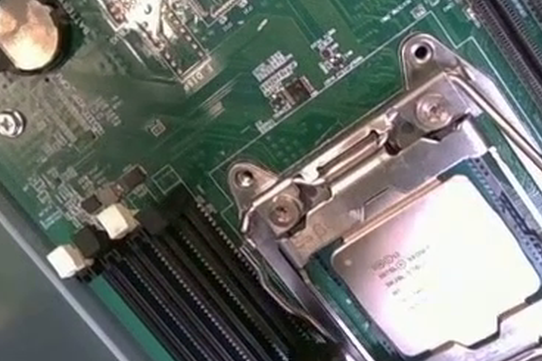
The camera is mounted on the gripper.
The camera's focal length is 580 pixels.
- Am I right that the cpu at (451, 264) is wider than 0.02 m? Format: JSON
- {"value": true}
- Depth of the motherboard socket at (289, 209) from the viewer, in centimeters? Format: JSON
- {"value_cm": 15.4}
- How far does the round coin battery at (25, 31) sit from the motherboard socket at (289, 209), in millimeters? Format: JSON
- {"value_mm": 84}
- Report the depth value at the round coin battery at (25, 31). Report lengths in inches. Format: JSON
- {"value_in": 6.0}
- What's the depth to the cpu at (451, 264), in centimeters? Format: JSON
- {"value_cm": 14.9}
